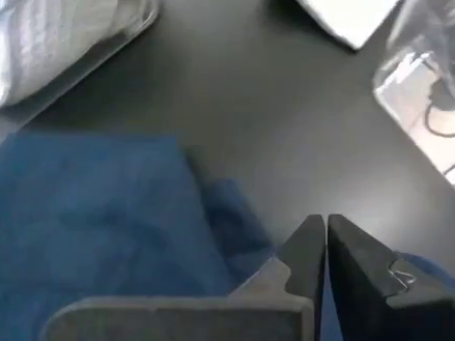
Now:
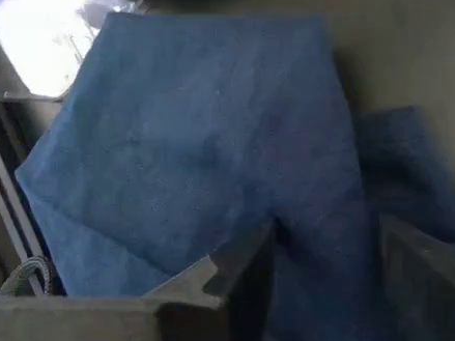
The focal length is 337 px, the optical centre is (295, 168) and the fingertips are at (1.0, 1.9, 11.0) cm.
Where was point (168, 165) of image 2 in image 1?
[77, 222]
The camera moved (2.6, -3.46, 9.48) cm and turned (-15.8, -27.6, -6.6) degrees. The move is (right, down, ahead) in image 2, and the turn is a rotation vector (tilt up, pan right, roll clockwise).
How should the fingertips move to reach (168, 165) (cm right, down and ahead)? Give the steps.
Same point in image 1: (77, 222)
Lens distortion: small
Without the rotation = (77, 222) rotated by (15.8, 27.6, 6.6) degrees = (265, 113)
Shift in x = 265 - 168 = 97 px
Pixels from centre = 265 - 295 = -30 px
Depth = (focal length × move right - pixels from centre × move ahead) / shift = (337 × 2.6 - (-30) × 9.48) / 97 = (876.2 - (-284.4)) / 97 = 1160.6 / 97 = 12.0 cm
Right of the camera = (x - centre x) × depth / focal length = (168 - 295) × 12.0 / 337 = -4.5 cm
Down from the camera = (y - centre y) × depth / focal length = (165 - 168) × 12.0 / 337 = -0.1 cm
Offset = (right, down, depth) - fingertips = (-4.5, -0.1, 12.0) - (1.0, 1.9, 11.0) = (-5.5, -2.0, 1.0) cm
Is that point where the fingertips would close? no
